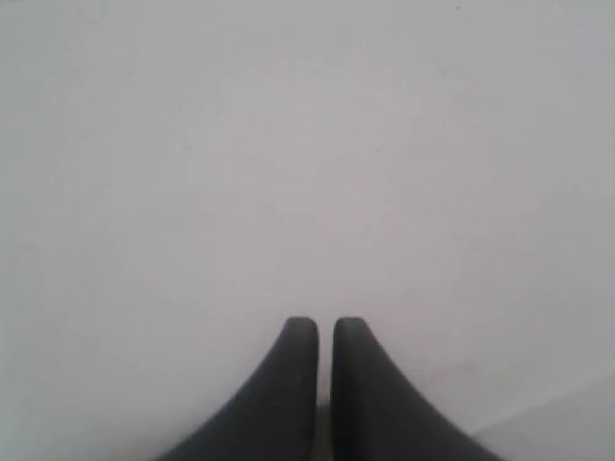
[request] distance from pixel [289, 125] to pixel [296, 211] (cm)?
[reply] 3.4 centimeters
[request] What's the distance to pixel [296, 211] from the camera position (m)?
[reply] 0.163 meters
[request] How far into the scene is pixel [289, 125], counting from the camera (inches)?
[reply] 7.2 inches
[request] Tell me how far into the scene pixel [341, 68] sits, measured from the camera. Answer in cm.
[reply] 20.0 centimeters
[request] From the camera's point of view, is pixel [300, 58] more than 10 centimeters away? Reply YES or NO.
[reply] YES
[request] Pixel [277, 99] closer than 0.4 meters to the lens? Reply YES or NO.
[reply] YES
